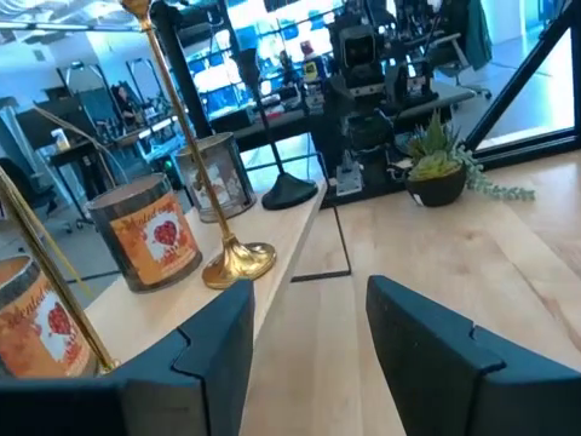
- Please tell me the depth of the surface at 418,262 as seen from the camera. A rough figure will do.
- 537 mm
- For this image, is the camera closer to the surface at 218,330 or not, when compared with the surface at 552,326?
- Yes
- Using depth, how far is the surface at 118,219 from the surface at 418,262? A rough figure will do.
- 388 mm
